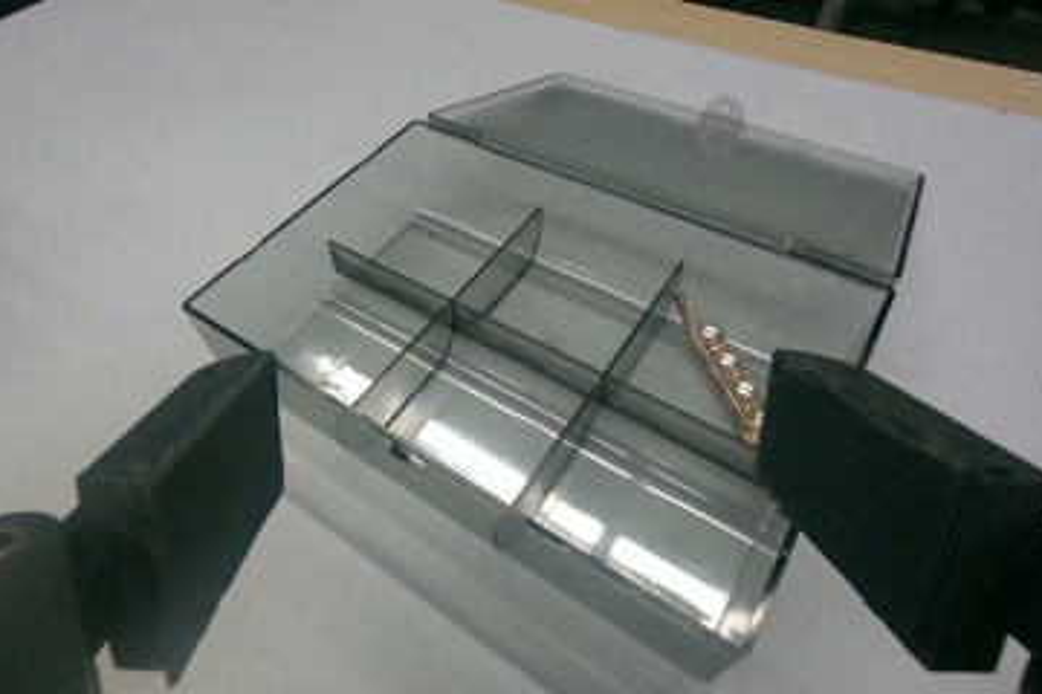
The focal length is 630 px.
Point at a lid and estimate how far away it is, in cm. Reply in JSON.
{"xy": [808, 200], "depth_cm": 27.4}
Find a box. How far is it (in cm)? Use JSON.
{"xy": [525, 383], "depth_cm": 22.1}
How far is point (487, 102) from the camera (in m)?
0.309
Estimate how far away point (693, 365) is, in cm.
22.3
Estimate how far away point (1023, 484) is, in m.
0.061
